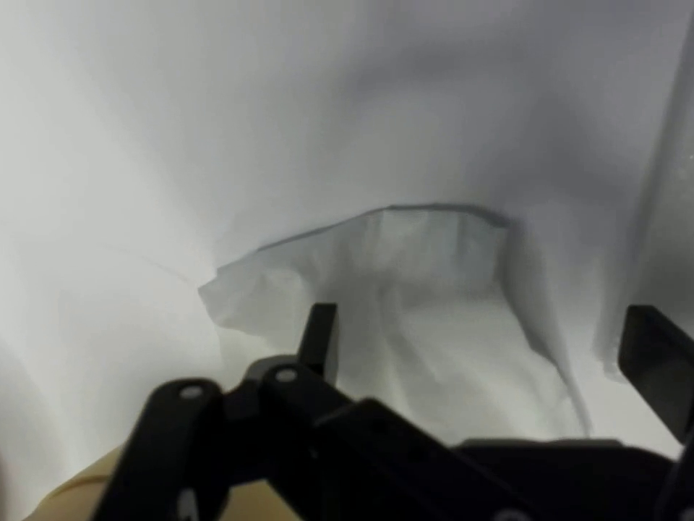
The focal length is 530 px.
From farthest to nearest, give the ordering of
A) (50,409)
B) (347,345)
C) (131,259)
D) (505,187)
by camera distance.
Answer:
(50,409), (131,259), (347,345), (505,187)

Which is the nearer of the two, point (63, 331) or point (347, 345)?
point (347, 345)

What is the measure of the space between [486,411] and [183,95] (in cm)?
15.8

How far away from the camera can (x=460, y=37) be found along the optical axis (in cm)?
16.8

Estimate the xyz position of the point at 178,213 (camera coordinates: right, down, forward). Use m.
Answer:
(-0.064, -0.018, 0.206)

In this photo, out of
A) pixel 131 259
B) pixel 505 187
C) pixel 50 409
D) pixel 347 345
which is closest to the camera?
pixel 505 187

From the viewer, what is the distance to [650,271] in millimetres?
164

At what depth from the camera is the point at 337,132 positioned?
184 millimetres

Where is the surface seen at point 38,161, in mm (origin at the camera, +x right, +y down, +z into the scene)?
(-122, -40, 219)

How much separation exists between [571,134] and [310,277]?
0.101m

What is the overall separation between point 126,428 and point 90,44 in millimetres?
155

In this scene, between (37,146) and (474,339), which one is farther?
(37,146)

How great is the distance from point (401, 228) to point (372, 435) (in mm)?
104

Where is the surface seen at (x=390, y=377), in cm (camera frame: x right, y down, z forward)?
(1.6, 4.2, 19.1)

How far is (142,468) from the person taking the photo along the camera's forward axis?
89 mm

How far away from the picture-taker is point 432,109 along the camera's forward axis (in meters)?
0.174

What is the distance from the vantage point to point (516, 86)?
16.6 centimetres

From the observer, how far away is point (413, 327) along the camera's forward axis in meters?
0.187

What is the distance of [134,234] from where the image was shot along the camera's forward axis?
0.213 metres

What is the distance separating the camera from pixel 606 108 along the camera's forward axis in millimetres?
160

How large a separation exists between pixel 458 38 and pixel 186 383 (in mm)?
131

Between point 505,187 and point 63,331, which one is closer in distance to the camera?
point 505,187

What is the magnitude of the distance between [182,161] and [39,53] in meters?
0.070
